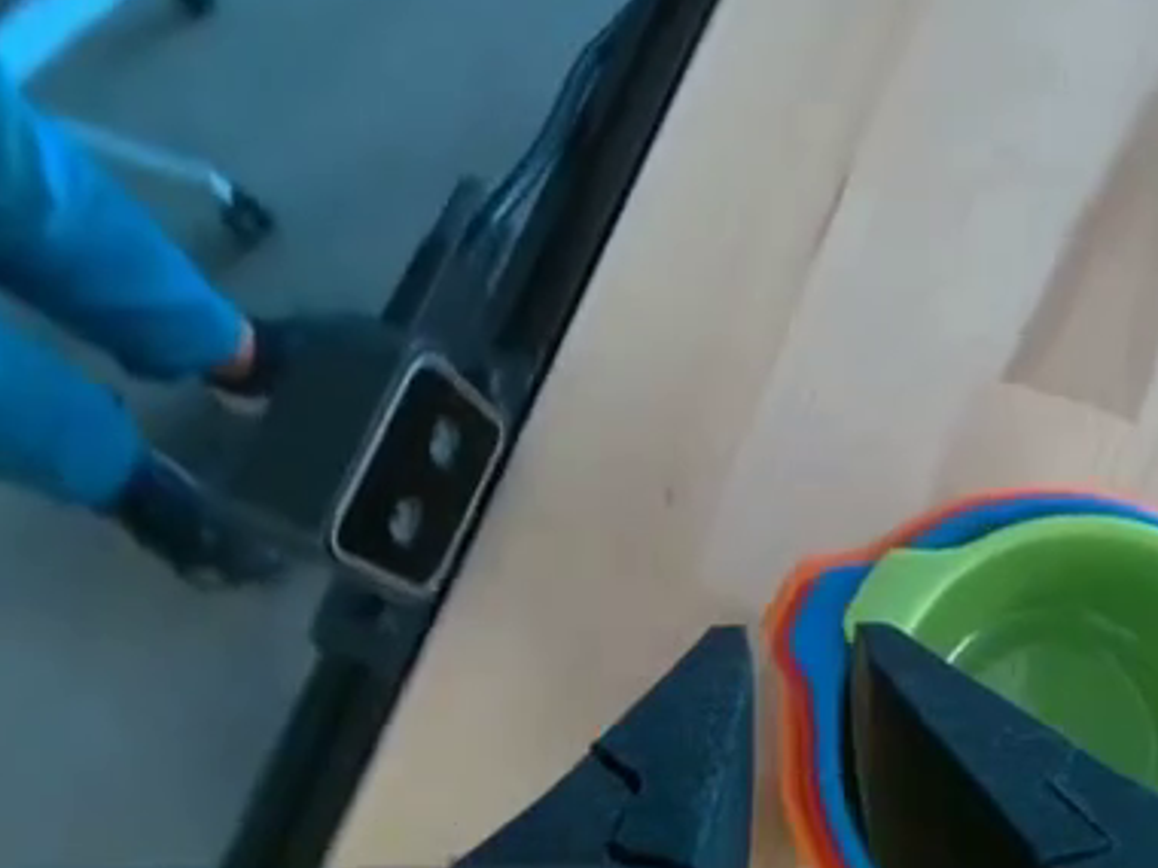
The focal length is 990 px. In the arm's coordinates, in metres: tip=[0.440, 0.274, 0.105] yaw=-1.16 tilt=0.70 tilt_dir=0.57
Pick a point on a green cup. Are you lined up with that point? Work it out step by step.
Green cup: pixel (1101, 619)
Going straight down, the gripper lands at: (824, 713)
Gap right in the image ≈ 0.047 m
Gap up in the image ≈ 0.016 m
Image right, in the arm's axes = (cos(yaw), sin(yaw)) = (cos(-1.16), sin(-1.16)) = (0.399, -0.917)
Image up, in the arm's axes = (-sin(yaw), cos(yaw)) = (0.917, 0.399)
Move = gap right × image right + gap up × image up = 0.047 × (0.399, -0.917) + 0.016 × (0.917, 0.399) = (0.033, -0.037) m
Goal = tip + move = (0.440, 0.274) + (0.033, -0.037) = (0.473, 0.237) m
Length of the move = √(0.033² + (-0.037)²) = 0.050 m
Lined up (within 0.02 m)? 0.050 ≥ 0.02, so no
